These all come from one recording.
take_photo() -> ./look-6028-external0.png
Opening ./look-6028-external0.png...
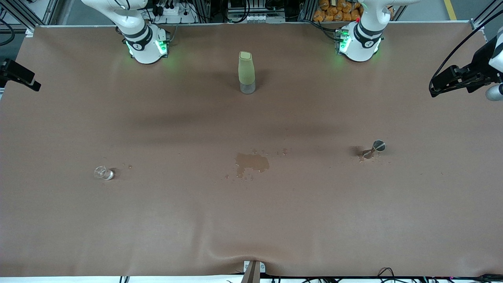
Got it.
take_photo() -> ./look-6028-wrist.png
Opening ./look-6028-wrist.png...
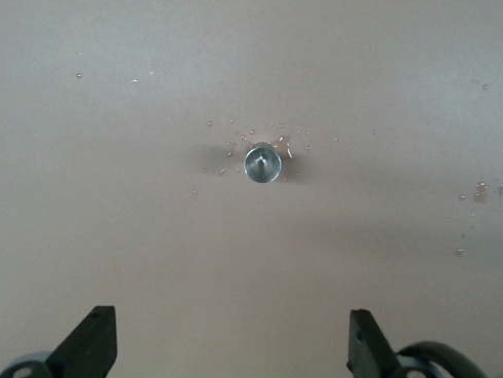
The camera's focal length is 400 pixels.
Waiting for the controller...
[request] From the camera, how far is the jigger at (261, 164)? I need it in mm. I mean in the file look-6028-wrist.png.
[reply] about 623 mm
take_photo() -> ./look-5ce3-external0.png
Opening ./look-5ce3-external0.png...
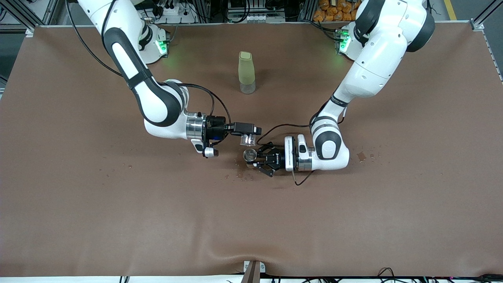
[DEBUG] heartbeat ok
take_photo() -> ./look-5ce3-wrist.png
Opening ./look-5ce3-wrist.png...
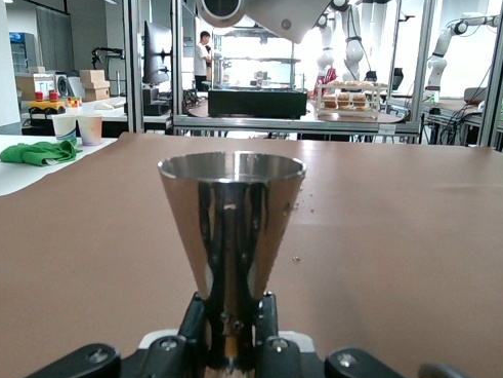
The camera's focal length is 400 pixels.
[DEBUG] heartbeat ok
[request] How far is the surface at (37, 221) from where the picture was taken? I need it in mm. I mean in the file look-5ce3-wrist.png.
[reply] about 575 mm
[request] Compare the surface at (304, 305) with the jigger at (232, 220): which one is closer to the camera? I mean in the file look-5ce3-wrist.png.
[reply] the jigger at (232, 220)
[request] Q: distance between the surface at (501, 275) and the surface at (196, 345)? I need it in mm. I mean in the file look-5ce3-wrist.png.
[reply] about 444 mm
